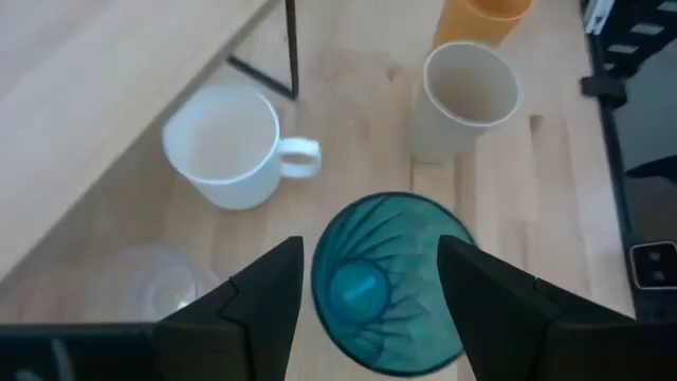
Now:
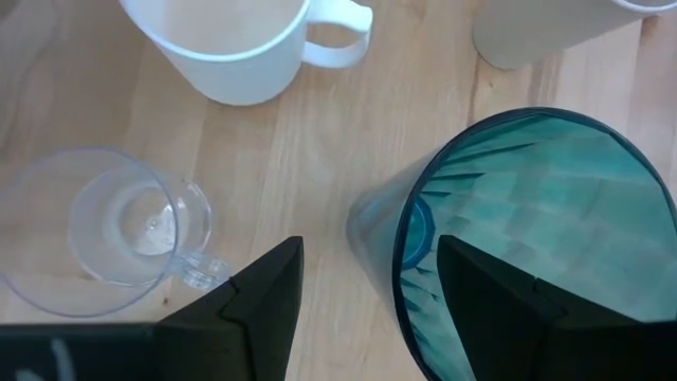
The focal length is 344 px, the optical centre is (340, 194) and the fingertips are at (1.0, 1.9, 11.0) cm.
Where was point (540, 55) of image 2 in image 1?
[449, 153]
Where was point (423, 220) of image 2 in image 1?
[383, 280]
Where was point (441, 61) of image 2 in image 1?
[384, 163]
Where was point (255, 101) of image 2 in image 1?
[250, 205]
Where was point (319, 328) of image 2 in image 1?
[308, 380]
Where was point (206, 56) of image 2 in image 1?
[216, 181]
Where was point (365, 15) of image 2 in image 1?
[313, 146]
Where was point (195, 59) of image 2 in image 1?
[209, 185]
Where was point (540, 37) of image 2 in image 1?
[443, 142]
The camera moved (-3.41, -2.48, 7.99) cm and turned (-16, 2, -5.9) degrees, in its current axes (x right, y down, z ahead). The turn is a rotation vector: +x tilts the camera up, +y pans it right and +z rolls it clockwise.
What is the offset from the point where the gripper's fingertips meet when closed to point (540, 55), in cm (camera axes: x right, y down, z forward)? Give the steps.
Same point in image 1: (449, 153)
Lens distortion: small
Corrected for the turn = (449, 153) rotated by (16, -2, 5.9) degrees = (452, 63)
Parallax in x = 452 − 540 = -88 px
Pixels from centre = 452 − 340 = 112 px
Depth = (focal length × move right − pixels from centre × move ahead) ÷ parallax = (344 × (-3.41) − 112 × 7.99) ÷ (-88) = (-1173.04 − 894.88) ÷ (-88) = -2067.92 ÷ (-88) = 23.5 cm
Right of the camera ≈ 13.8 cm
Down from the camera ≈ -9.6 cm
Offset = (right, down, depth) − fingertips = (13.8, -9.6, 23.5) − (1.0, 1.9, 11.0) = (12.8, -11.5, 12.5) cm
Between the fingers? no
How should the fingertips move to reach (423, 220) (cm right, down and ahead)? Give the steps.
Same point in image 1: (383, 280)
Lens distortion: small
Corrected for the turn = (383, 280) rotated by (16, -2, 5.9) degrees = (366, 185)
Parallax in x = 366 − 423 = -57 px
Pixels from centre = 366 − 340 = 26 px
Depth = (focal length × move right − pixels from centre × move ahead) ÷ parallax = (344 × (-3.41) − 26 × 7.99) ÷ (-57) = (-1173.04 − 207.74) ÷ (-57) = -1380.78 ÷ (-57) = 24.2 cm
Right of the camera = (x − centre x) × depth ÷ focal length = (423 − 340) × 24.2 ÷ 344 = 5.8 cm
Down from the camera = (y − centre y) × depth ÷ focal length = (220 − 194) × 24.2 ÷ 344 = 1.8 cm
Offset = (right, down, depth) − fingertips = (5.8, 1.8, 24.2) − (1.0, 1.9, 11.0) = (4.8, -0.1, 13.2) cm
Between the fingers? no
